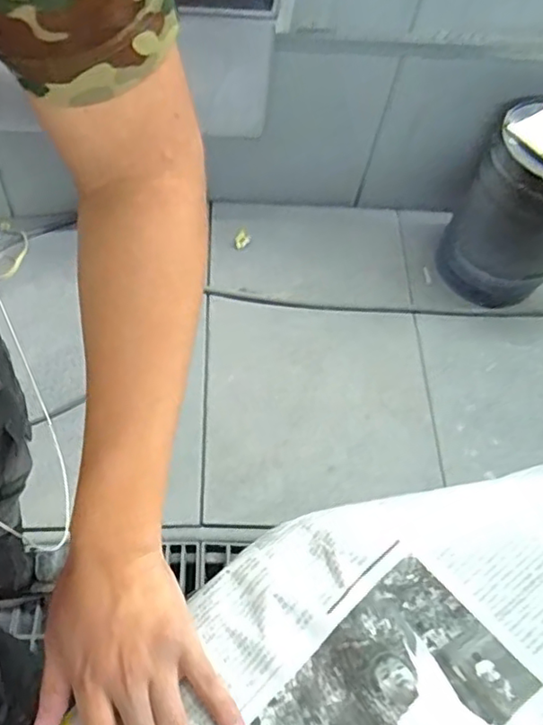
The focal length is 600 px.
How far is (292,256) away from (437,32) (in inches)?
21.18

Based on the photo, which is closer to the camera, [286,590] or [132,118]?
[132,118]

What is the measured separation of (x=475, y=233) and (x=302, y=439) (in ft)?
1.939

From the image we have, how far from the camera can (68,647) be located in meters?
0.358

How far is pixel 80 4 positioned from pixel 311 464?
1027mm

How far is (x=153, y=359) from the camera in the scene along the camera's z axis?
1.162 feet

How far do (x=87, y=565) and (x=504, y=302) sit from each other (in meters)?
1.314

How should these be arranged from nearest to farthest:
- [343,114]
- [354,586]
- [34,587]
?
1. [354,586]
2. [34,587]
3. [343,114]

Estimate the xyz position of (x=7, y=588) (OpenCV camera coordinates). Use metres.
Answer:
(-0.472, 0.406, 1.002)

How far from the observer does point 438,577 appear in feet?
1.264

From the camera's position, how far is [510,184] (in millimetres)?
1281

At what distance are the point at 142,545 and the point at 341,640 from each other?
139 mm

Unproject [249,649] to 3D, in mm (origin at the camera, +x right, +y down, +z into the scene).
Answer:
(-15, 188, 379)

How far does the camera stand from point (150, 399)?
0.359 m

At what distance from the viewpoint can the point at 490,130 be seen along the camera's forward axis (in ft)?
4.872

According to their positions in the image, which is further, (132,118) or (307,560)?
(307,560)

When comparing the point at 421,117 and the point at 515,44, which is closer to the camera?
the point at 515,44

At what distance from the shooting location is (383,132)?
1.521 metres

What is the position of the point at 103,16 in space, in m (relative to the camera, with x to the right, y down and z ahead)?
(-0.076, -0.153, 0.274)

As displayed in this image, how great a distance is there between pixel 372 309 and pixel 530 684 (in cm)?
116.7

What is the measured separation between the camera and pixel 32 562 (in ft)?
3.457

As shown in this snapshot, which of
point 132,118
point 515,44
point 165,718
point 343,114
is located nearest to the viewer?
point 132,118

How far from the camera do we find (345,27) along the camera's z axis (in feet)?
4.172
